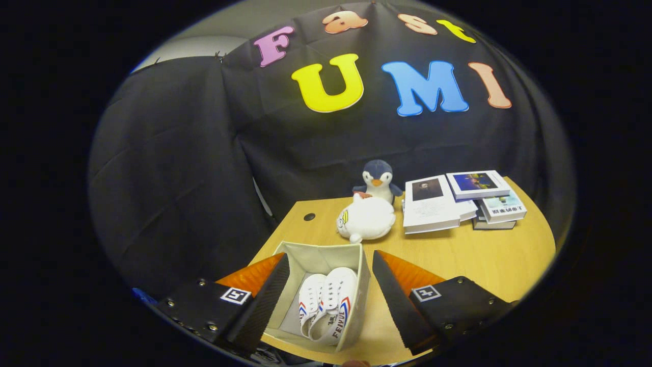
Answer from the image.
Q1. Which is nearer in depth, the storage box @ [320, 257] or the penguin plush @ [378, 179]? Tell me briefly.
A1. the storage box

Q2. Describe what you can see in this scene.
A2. A light wooden table stands in front of a black curtain decorated with colourful letters. On it are an open box holding white shoes, two soft toys and a pile of books or boxes. The two gripper fingers reach in from the bottom of the view.

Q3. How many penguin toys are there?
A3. One

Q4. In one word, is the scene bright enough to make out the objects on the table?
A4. Yes

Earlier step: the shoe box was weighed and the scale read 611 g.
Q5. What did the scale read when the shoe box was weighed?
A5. 611 g

